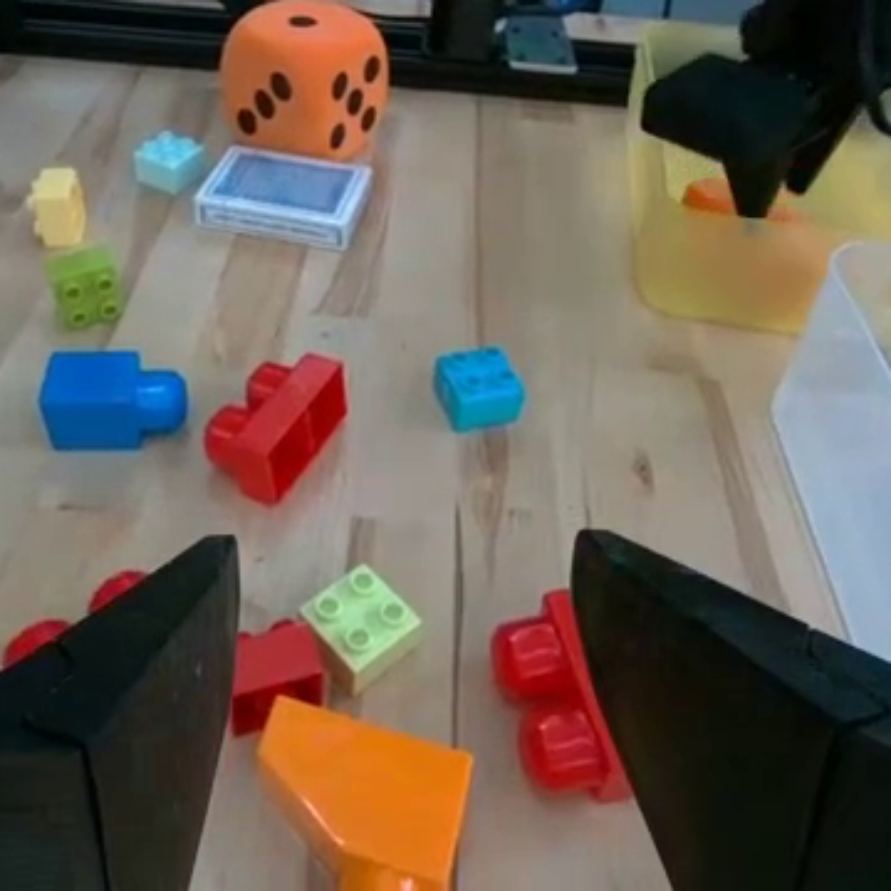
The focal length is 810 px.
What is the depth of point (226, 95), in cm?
51.4
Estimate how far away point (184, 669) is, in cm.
7.9
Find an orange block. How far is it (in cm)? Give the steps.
Location: (365, 780)
Edge pixels: (265, 778), (459, 838)
Size in pixels = √((459 - 265)² + (838 - 778)²) = 203 px
Actual size ≈ 5.8 cm
Depth = focal length × actual size / size in pixels = 810 × 5.8 / 203 = 23.1 cm
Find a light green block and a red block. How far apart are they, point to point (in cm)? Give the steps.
Light green block: at (365, 622), depth ≈ 28.3 cm
Red block: at (535, 647), depth ≈ 27.2 cm
Offset in the image plane ≈ 5.8 cm
Depth offset = 28.3 - 27.2 = 1.1 cm
Total distance = √(offset in the image plane² + depth offset²) = √(5.8² + 1.1²) = 5.9 cm
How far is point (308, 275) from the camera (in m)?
0.450
